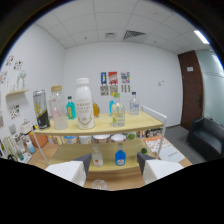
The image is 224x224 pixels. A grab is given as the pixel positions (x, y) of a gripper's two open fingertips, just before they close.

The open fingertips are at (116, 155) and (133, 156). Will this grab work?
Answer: No

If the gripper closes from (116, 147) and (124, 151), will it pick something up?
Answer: Yes

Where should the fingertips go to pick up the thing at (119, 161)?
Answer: [[112, 150], [127, 150]]

